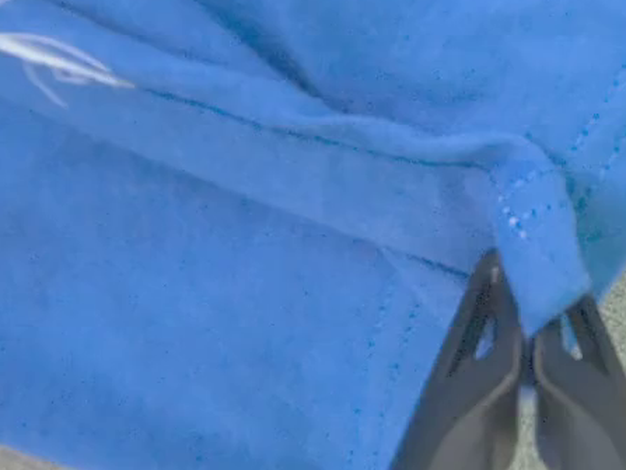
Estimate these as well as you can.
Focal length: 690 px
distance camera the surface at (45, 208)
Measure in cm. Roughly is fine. Approximately 13 centimetres.
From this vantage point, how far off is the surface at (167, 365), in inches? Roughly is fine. 5 inches.
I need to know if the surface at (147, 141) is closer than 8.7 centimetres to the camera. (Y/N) N
